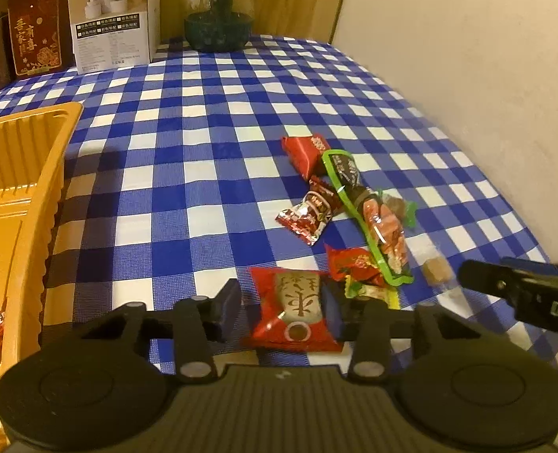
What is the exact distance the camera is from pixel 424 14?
0.338 m

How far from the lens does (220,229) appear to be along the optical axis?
205 millimetres

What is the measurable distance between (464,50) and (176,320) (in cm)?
45.4

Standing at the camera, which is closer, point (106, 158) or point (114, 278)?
point (114, 278)

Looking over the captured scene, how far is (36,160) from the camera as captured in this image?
193mm

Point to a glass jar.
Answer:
(219,15)

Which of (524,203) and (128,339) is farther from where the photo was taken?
(524,203)

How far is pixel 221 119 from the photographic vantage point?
29.9 cm

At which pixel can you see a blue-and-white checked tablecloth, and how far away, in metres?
(219, 129), 0.285 metres

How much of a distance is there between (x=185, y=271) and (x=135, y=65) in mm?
389

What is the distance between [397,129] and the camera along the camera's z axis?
353mm

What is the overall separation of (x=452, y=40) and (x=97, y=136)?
1.572 ft

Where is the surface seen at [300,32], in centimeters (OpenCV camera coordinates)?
(4.8, -43.3, 55.5)

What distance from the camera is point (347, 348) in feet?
0.527

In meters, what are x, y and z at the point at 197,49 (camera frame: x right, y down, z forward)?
(-0.142, -0.306, 0.433)

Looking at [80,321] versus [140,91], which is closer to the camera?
[80,321]

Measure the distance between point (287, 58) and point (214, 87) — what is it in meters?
0.189

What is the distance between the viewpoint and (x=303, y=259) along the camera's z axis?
20.0cm

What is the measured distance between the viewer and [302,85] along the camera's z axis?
0.391 metres

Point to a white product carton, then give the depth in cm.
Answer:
[112,23], 31.0 cm
